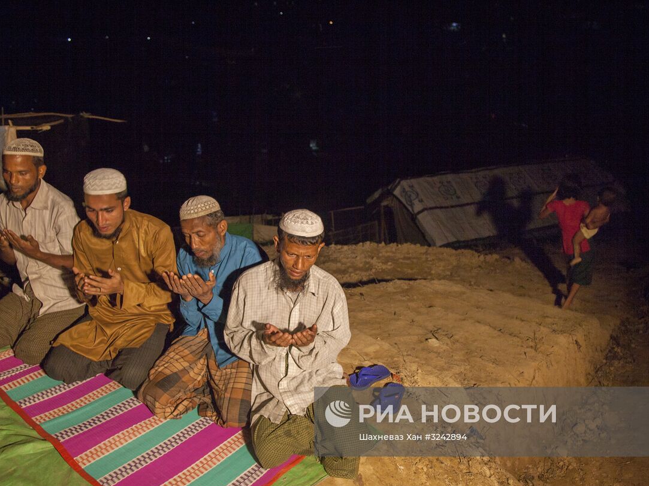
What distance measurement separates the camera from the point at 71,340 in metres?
3.75

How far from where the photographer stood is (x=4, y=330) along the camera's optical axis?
13.6ft

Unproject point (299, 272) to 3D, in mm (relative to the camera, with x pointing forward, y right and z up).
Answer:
(3030, -154, -180)

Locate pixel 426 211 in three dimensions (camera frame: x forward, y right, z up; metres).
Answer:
(10.84, 2.27, 0.70)

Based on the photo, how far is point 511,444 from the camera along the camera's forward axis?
14.9 ft

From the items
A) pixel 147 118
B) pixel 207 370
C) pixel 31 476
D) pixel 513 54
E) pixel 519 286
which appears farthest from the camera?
pixel 513 54

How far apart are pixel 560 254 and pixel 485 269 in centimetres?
223

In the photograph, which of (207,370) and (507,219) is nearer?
(207,370)

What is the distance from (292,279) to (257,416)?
91 cm

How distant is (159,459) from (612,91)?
23.4 meters

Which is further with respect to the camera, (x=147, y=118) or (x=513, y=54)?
(x=513, y=54)

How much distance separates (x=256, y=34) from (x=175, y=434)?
1668 centimetres

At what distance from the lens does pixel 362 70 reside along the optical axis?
1992 cm

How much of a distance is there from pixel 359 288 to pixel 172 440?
3.39 meters

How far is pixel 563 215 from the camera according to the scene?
6510mm

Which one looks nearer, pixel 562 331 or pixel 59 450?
pixel 59 450

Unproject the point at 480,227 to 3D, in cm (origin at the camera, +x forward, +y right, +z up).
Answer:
(1139, 361, 37)

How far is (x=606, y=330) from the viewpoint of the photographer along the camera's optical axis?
20.4 ft

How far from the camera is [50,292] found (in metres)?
4.14

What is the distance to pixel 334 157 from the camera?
66.5 ft

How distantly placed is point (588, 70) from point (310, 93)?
38.9 ft

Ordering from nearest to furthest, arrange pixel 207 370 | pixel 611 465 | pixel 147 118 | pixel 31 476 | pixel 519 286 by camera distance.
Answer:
1. pixel 31 476
2. pixel 207 370
3. pixel 611 465
4. pixel 519 286
5. pixel 147 118

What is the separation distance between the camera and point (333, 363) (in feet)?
10.9
